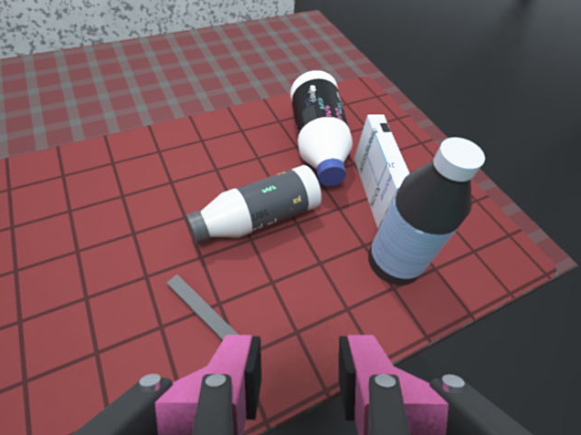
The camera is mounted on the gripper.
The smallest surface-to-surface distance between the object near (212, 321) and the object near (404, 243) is 143 mm.
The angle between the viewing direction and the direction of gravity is 36 degrees.
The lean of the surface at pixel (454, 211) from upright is 27 degrees.
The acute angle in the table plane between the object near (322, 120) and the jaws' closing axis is 84 degrees.
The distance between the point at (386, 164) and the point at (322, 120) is 90 mm.
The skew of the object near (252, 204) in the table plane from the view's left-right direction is 28 degrees.
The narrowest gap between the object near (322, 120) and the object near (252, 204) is 12 mm.
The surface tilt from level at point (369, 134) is 89 degrees.
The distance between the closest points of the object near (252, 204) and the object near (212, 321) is 33 mm.
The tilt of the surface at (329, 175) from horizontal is 90 degrees.
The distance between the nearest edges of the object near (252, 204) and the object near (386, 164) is 62 mm.
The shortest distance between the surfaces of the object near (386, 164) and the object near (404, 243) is 11 mm.
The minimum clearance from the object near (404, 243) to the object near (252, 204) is 65 mm.
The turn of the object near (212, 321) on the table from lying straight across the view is 42 degrees.
